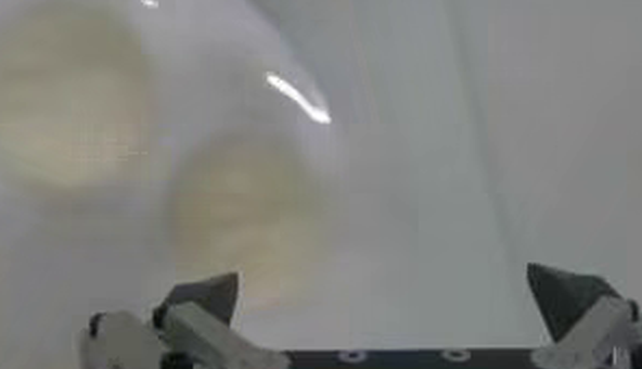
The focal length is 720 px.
camera proximity the point at (504, 126) vs the baozi at (59, 94) - the baozi at (59, 94)
depth to the point at (139, 228) - 13 inches
deeper of the point at (580, 92) and the point at (57, 337) - the point at (580, 92)
the point at (96, 61) camera depth - 13 inches
the baozi at (59, 94) / the point at (580, 92) distance - 13 inches
distant one of the point at (508, 255), the point at (257, 150) - the point at (508, 255)
the point at (504, 126) to the point at (139, 228) dist - 11 inches
